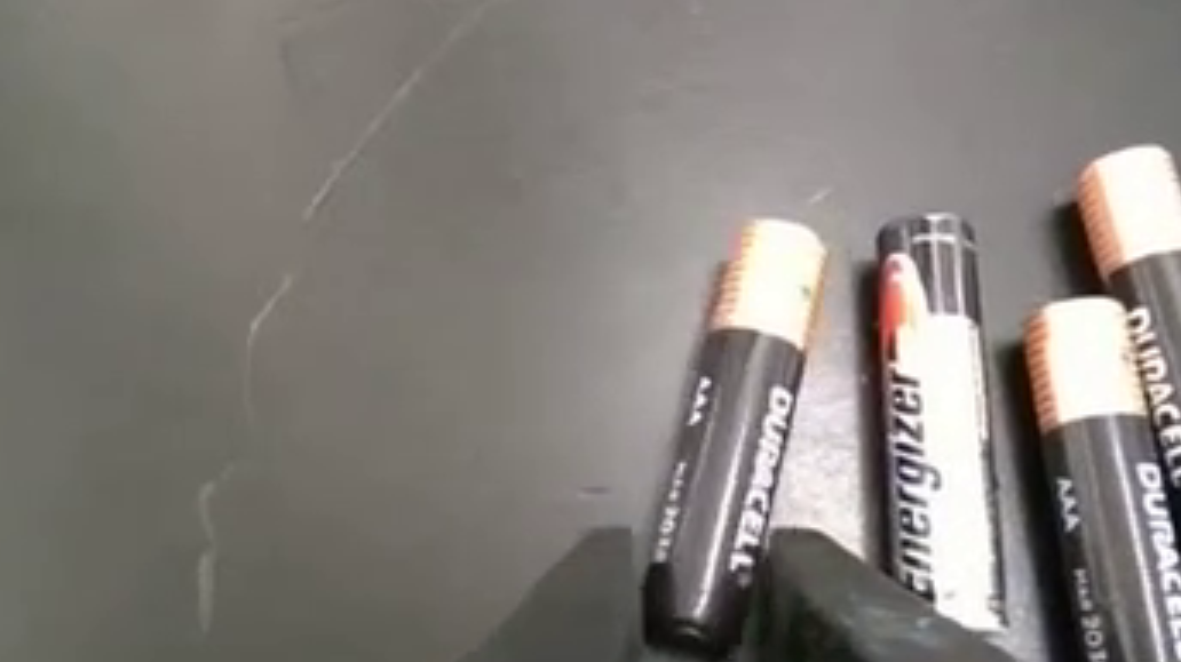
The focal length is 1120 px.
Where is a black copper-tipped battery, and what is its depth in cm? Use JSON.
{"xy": [739, 399], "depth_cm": 10.6}
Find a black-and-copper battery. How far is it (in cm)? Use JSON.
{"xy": [1138, 646], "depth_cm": 9.8}
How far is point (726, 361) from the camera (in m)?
0.11
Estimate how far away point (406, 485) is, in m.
0.11
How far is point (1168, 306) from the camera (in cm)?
10.9
